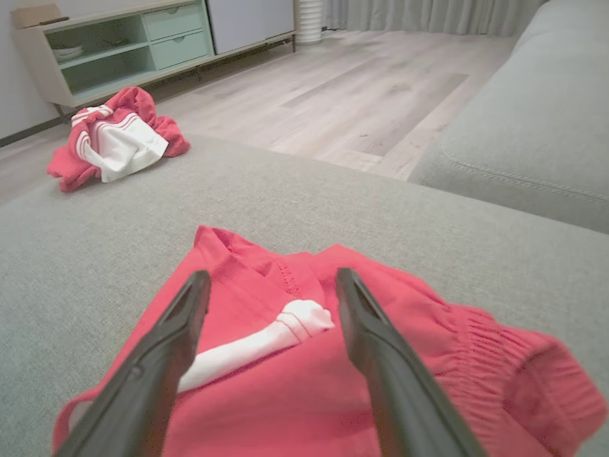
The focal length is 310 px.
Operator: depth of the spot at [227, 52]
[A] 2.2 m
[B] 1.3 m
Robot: A
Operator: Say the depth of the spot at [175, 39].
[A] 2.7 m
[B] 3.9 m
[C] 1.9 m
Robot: C
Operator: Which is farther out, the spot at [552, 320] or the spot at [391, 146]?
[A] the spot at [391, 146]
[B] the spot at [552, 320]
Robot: A
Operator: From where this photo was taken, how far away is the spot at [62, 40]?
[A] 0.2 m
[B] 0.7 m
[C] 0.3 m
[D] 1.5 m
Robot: D
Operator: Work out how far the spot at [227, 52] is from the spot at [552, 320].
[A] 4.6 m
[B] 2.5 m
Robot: B
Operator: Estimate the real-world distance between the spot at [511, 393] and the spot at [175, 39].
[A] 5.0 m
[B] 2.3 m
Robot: B
